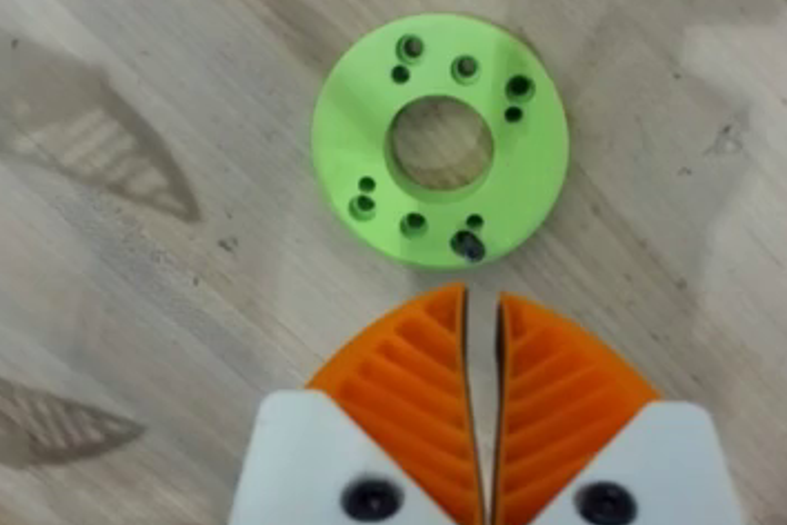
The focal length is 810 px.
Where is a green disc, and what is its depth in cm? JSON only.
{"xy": [434, 54], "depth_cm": 26.6}
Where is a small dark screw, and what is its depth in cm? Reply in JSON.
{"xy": [370, 497], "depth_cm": 14.1}
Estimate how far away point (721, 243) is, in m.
0.308
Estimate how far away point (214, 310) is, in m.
0.325
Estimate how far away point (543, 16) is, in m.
0.279
